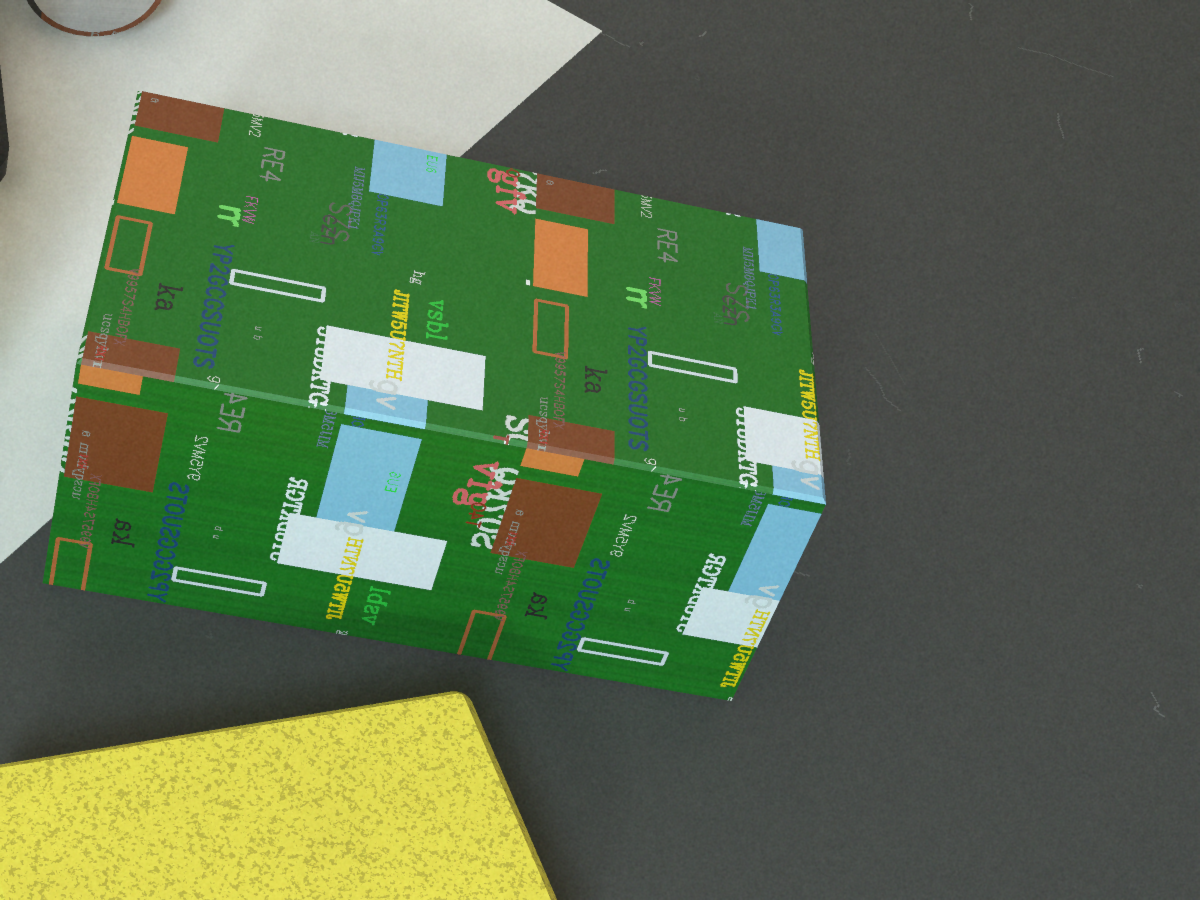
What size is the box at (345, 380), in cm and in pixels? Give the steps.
Actual size ≈ 13.3 cm
Opposite edges: (82, 335), (821, 462)
Size in pixels = sqrt((821 - 82)^2 + (462 - 335)^2) = 750 px
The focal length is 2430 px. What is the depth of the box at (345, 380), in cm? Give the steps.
Distance = focal length * actual size / size in pixels = 2430 * 13.3 / 750 = 43.1 cm
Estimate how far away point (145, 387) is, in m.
0.41
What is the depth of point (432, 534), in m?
0.44
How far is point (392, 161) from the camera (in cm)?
46.7
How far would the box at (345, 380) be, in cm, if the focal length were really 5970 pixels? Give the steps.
Distance = focal length * actual size / size in pixels = 5970 * 13.3 / 750 = 105.9 cm
